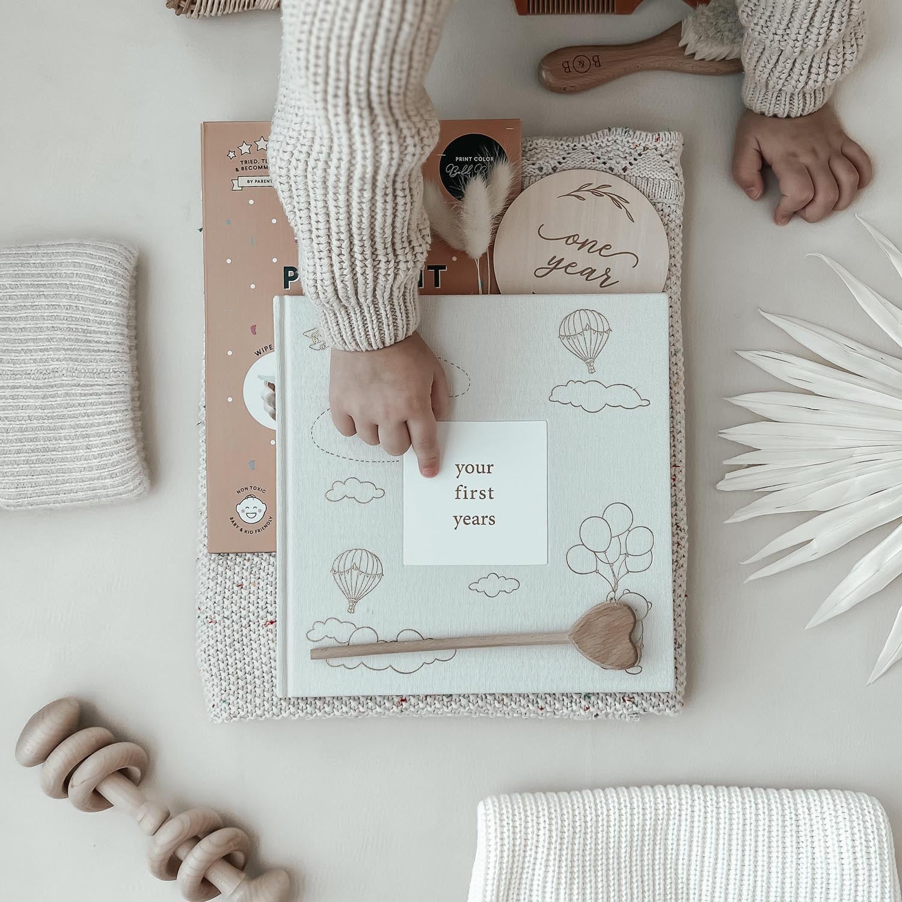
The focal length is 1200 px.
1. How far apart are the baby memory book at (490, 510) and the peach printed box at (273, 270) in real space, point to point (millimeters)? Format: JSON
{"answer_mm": 189}
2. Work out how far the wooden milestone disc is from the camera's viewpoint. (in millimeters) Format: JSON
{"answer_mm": 700}
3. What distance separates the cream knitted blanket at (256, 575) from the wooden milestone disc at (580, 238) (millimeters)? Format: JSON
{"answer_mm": 273}
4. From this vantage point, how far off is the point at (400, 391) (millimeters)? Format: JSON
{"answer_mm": 654}
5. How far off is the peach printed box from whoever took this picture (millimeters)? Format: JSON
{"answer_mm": 704}
